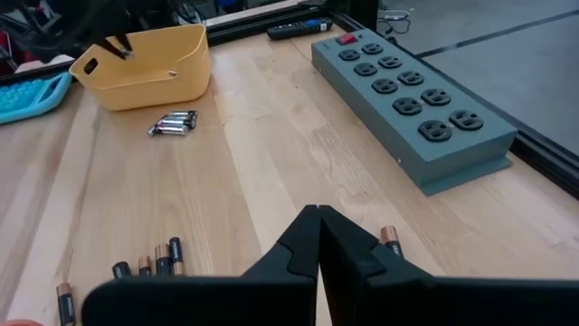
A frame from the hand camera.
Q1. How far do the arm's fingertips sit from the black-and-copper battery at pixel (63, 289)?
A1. 11.6 in

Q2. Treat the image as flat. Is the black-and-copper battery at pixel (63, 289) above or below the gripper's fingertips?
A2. below

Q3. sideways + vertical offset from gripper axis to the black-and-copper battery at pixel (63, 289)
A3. left 8.8 in and down 5.9 in

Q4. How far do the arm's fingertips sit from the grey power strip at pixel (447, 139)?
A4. 9.5 in

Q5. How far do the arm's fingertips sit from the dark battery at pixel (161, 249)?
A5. 9.4 in

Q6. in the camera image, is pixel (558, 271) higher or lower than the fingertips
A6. lower

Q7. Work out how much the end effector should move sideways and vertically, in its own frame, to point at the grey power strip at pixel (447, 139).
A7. right 5.8 in and down 0.9 in

